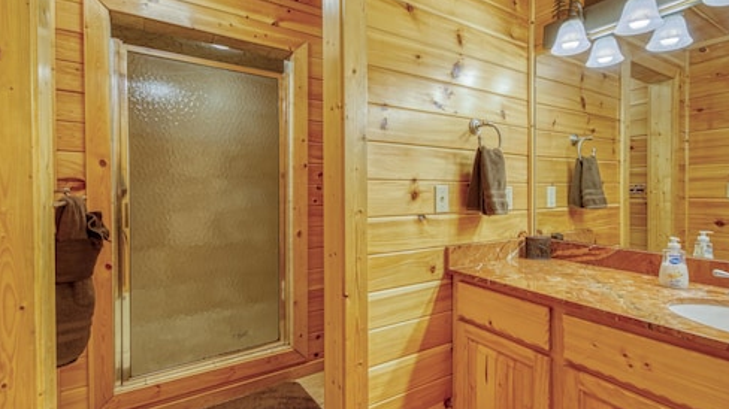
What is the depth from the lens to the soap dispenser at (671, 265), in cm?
126.2
